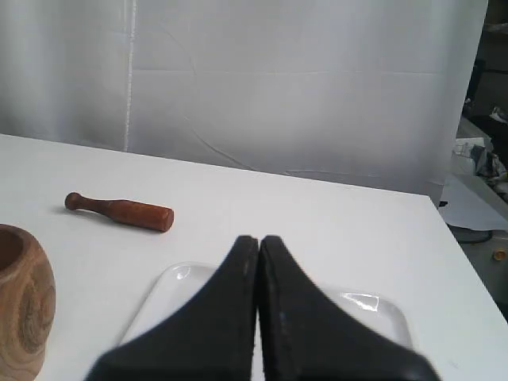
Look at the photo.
tool tip to the tray at (x=178, y=281), distance please
Report lengths in centimeters. Tell me briefly.
=> About 33.2 centimeters.
how far left or right do the fingers have to go to be in line with the mortar at (x=20, y=302)
Report lengths in centimeters. Tell me briefly.
=> Should be 15.1 centimeters to the left.
distance camera the mortar at (x=20, y=302)
Report lengths in centimeters. Tell me briefly.
=> Somewhere near 25.6 centimeters.
Vertically, in the gripper's view, how far is the mortar at (x=20, y=302) from the jaws' center line in centimeters? Answer in a sentence.
=> Move 9.3 centimeters down.
